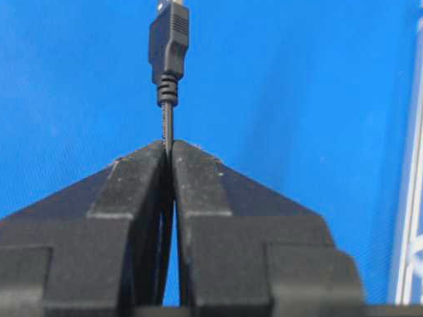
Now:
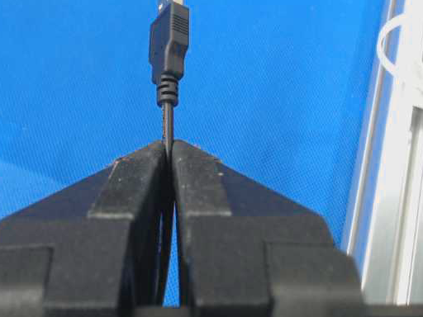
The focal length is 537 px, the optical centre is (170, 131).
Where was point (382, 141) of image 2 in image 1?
out of view
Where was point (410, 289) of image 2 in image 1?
out of view
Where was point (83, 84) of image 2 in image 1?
hidden
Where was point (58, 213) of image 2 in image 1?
on the gripper
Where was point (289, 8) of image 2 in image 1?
[295, 160]
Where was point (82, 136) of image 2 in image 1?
out of view
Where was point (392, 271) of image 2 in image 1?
out of view
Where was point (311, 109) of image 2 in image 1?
hidden
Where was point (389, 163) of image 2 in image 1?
out of view
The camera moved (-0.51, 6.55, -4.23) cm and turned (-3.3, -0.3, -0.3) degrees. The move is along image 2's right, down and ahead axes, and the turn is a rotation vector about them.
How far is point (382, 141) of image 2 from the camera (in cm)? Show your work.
Same point in image 1: out of view, so can't triangulate
Depth by eye ≈ 23.2 cm
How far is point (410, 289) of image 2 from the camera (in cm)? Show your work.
Same point in image 1: out of view, so can't triangulate
Depth by eye ≈ 20.8 cm
